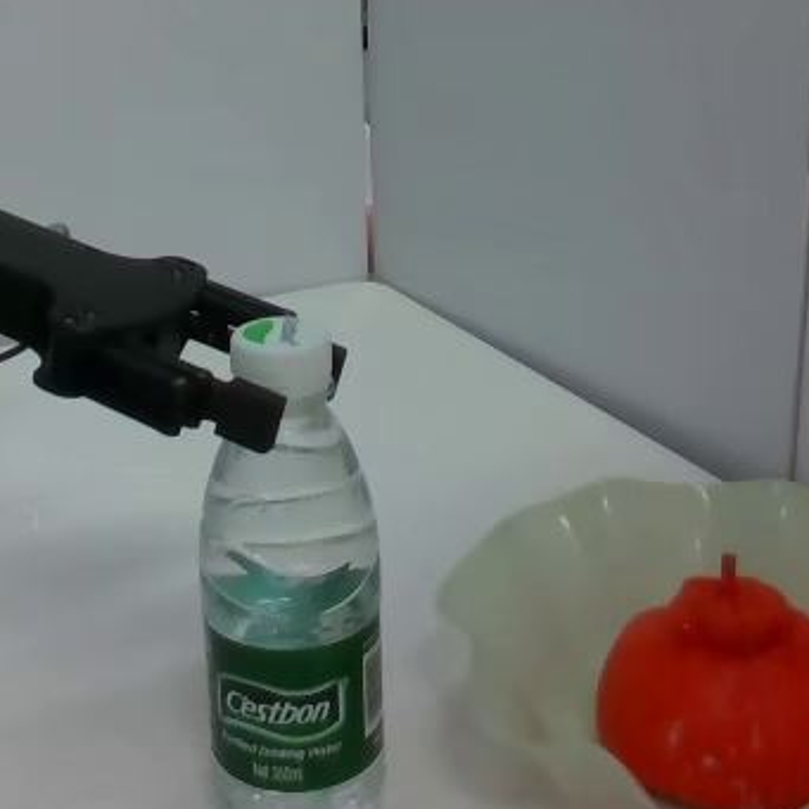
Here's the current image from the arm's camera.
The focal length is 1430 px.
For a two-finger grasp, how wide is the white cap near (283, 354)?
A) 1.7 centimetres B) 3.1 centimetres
B

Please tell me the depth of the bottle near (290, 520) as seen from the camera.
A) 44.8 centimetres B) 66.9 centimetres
A

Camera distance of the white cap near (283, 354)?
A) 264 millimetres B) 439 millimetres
B

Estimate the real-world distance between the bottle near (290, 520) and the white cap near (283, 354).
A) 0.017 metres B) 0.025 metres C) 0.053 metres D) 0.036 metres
C

